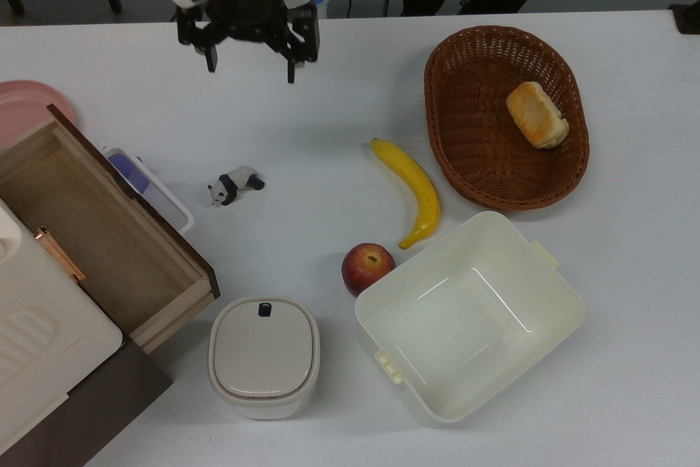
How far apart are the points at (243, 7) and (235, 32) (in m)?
0.072
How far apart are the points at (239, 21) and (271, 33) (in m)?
0.055
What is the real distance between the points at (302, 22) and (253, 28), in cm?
5.1
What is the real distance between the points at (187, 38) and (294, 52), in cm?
11.5
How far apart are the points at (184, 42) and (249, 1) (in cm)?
12.8
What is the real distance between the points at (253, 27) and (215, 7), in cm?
4.8
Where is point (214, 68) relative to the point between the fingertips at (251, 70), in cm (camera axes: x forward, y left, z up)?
-0.8, 4.2, 0.0
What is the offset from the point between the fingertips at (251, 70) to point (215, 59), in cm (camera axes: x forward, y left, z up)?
-0.3, 4.2, 1.2
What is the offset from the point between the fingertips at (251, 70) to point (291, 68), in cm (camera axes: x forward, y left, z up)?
-2.8, -4.8, -0.7
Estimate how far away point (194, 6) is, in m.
0.610
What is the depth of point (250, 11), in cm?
56.4
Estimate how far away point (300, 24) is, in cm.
60.4
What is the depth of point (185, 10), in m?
0.605
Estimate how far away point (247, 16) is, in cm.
56.9
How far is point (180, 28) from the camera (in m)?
0.631
